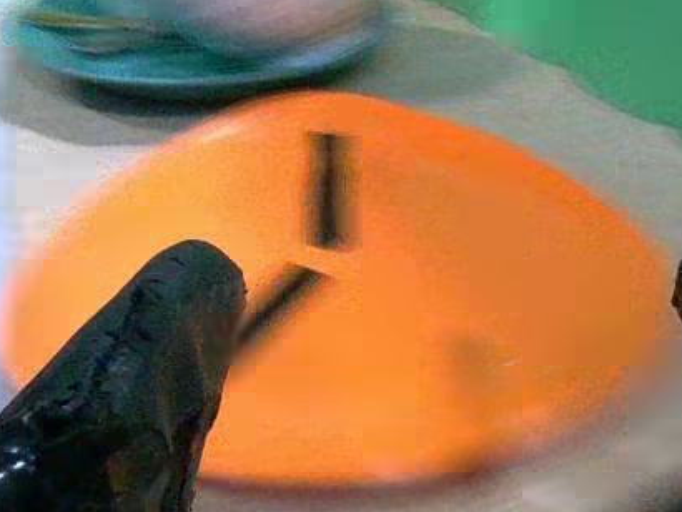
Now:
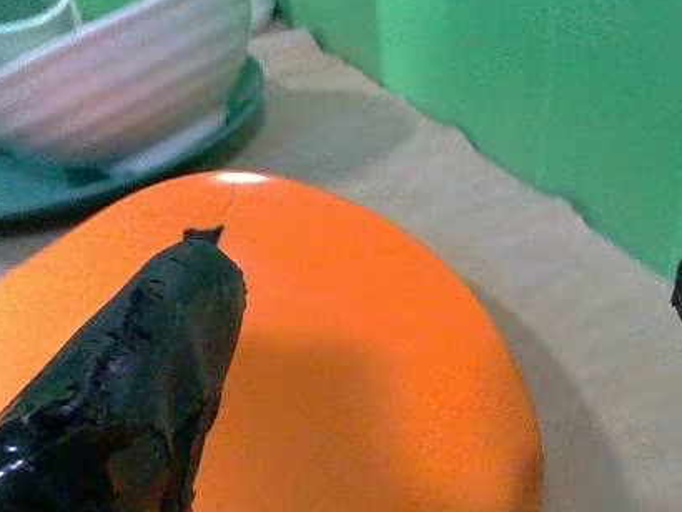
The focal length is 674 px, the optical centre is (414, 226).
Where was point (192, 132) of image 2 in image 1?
[343, 39]
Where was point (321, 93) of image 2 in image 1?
[425, 33]
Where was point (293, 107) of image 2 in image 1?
[402, 40]
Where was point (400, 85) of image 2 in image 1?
[498, 32]
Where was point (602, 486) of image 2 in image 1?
out of view
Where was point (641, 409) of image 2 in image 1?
out of view
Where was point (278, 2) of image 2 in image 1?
out of view
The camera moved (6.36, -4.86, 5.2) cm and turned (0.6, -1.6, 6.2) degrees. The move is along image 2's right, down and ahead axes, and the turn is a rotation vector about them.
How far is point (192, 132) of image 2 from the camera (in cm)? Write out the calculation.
In image 1: (343, 39)
Lens distortion: small
With the camera's turn undone = (343, 39) rotated by (-0.6, 1.6, -6.2) degrees = (343, 55)
Shift in x = 343 − 192 = 151 px
Pixels from centre = 343 − 414 = -71 px
Depth = (focal length × move right − pixels from centre × move ahead) ÷ shift = (674 × 6.36 − (-71) × 5.2) ÷ 151 = (4286.64 − (-369.2)) ÷ 151 = 4655.84 ÷ 151 = 30.8 cm
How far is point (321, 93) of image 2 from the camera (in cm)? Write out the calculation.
In image 1: (425, 33)
Lens distortion: small
With the camera's turn undone = (425, 33) rotated by (-0.6, 1.6, -6.2) degrees = (423, 39)
Shift in x = 423 − 321 = 102 px
Pixels from centre = 423 − 414 = 9 px
Depth = (focal length × move right − pixels from centre × move ahead) ÷ shift = (674 × 6.36 − 9 × 5.2) ÷ 102 = (4286.64 − 46.8) ÷ 102 = 4239.84 ÷ 102 = 41.6 cm
